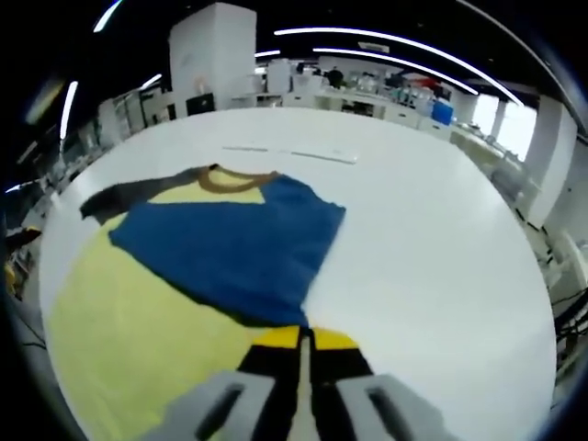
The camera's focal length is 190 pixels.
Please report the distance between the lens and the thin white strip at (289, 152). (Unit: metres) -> 0.343 metres
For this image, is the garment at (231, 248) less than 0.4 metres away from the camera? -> Yes
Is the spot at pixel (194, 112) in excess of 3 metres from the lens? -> No
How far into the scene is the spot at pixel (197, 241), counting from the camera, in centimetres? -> 17.6 centimetres
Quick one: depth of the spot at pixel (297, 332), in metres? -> 0.097 metres
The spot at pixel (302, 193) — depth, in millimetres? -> 227 millimetres
